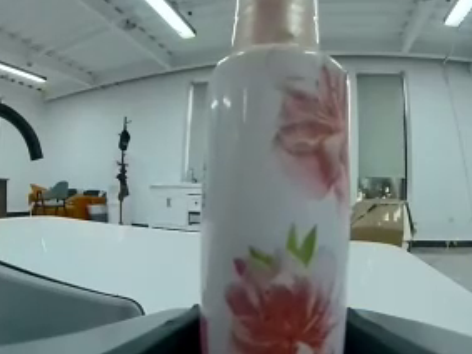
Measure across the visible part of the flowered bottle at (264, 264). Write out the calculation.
Physical size ≈ 5.0 cm
Edges: (203, 262), (346, 268)
Size in the image = √((346 - 203)² + (268 - 262)²) = 143 px
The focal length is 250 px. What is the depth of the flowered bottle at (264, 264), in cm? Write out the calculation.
Depth = focal length · physical size / size in the image = 250 · 5.0 / 143 = 8.7 cm
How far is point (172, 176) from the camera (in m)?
3.968
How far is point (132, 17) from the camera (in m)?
2.647
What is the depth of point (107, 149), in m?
4.210
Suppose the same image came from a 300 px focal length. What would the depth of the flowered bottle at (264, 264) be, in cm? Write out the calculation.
Depth = focal length · physical size / size in the image = 300 · 5.0 / 143 = 10.5 cm
